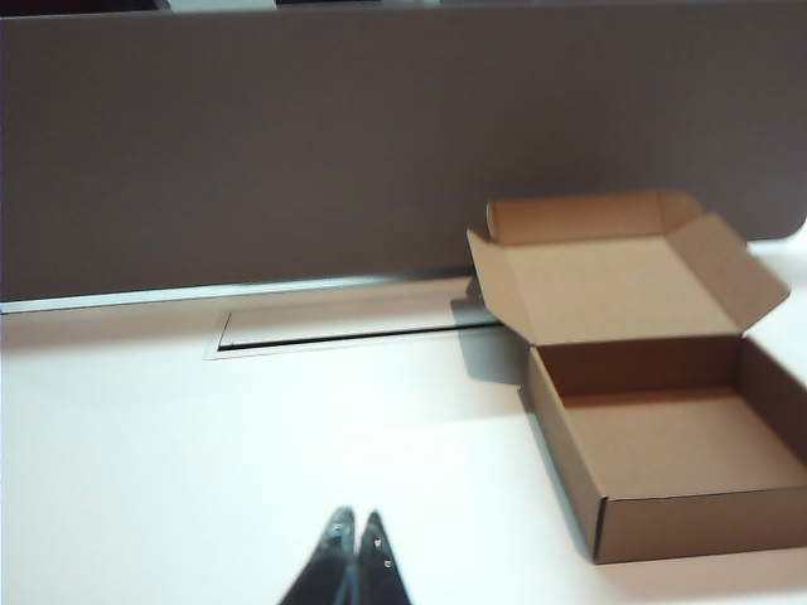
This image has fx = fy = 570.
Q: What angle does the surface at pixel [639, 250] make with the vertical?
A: 83 degrees.
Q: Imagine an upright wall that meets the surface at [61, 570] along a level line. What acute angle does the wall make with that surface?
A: 90 degrees.
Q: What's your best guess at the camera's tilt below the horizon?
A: 29 degrees.
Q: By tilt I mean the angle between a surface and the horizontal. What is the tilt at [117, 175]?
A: 88 degrees.
